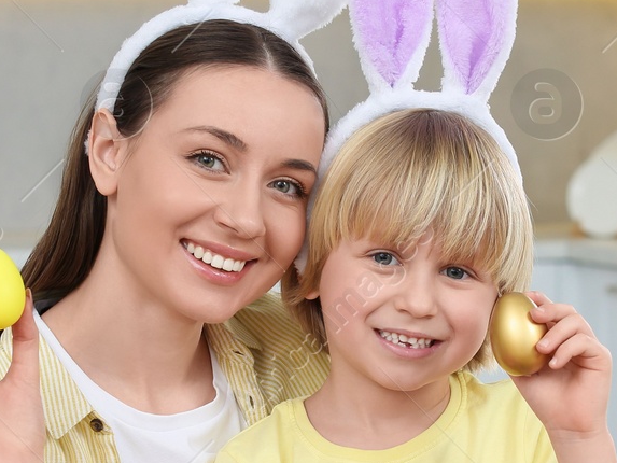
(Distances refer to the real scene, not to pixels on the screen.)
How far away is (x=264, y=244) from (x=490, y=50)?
11.1 inches

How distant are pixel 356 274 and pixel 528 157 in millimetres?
3176

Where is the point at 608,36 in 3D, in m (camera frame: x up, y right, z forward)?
(0.52, 0.81, 4.78)

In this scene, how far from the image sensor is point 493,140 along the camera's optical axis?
1.66m

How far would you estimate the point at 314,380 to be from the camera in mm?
1894

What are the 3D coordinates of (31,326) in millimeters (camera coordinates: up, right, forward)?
(-80, -232, 1488)

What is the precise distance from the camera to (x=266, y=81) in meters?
1.71

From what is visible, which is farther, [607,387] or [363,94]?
[363,94]

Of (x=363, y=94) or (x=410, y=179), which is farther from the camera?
(x=363, y=94)

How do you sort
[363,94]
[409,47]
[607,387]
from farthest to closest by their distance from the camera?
[363,94] > [409,47] > [607,387]

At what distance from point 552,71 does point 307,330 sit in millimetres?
2971

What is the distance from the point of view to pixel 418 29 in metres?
1.70

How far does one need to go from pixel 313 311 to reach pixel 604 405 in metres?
0.44

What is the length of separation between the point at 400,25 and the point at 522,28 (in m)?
3.04

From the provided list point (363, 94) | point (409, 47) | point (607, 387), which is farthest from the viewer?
point (363, 94)

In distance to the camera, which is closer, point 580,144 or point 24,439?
point 24,439

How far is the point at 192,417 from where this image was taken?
1.80 meters

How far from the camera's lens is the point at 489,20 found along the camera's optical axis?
1668 mm

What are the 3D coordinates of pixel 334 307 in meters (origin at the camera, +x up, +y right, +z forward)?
(-0.07, 0.02, 1.65)

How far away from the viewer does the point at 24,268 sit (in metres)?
1.84

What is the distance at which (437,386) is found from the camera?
5.64 feet

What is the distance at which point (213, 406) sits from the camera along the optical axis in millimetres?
1834

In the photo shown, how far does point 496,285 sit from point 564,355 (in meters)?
0.21
